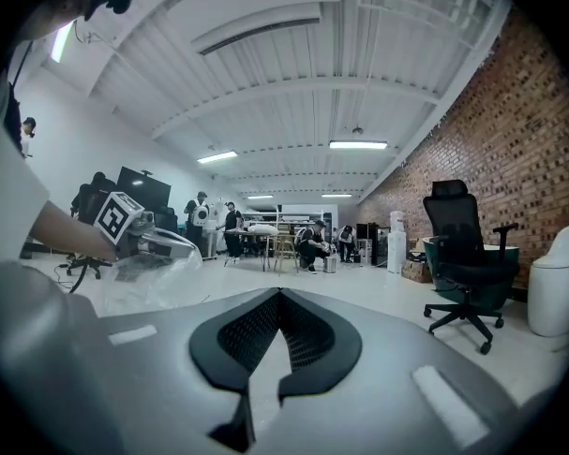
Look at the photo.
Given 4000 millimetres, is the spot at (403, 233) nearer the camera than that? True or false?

True.

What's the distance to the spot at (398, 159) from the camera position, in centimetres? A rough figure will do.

260

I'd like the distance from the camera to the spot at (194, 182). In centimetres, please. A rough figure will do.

387

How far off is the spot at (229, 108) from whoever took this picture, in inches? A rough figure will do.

79

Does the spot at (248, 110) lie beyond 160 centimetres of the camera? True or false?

True.

